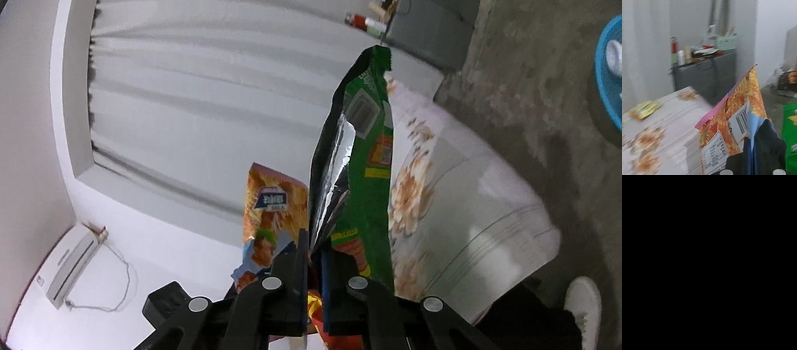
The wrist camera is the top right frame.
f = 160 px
The distance from pixel <692, 119> to the grey cabinet at <707, 79> is eighty centimetres.
The grey cabinet at <707, 79> sits one hundred twenty-four centimetres from the camera.
The segment joining pixel <658, 118> and pixel <680, 153> has a length of seventeen centimetres.
Of the pair pixel <680, 153> and pixel <659, 58>, the one farther out is pixel <659, 58>.
The depth of pixel <755, 15> is one hundred twenty-five centimetres.
Relative to the camera, pixel <764, 56> sits at a depth of one hundred fifty centimetres.
In this photo, of pixel <658, 118> and pixel <736, 163>, the more distant one is pixel <658, 118>.
Pixel <659, 58> lies at a distance from pixel <755, 15> of about eighty-five centimetres.
